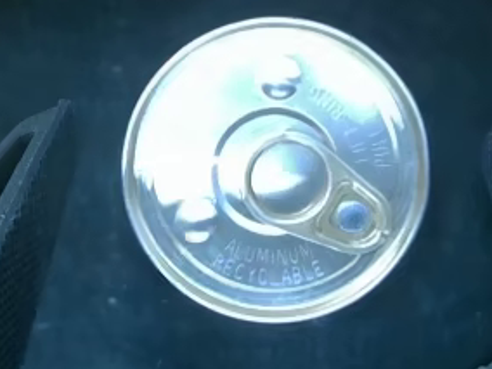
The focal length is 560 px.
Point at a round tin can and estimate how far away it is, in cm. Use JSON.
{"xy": [278, 153], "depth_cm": 12.0}
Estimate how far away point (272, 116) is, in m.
0.120
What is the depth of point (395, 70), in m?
0.152
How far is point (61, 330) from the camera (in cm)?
16.2
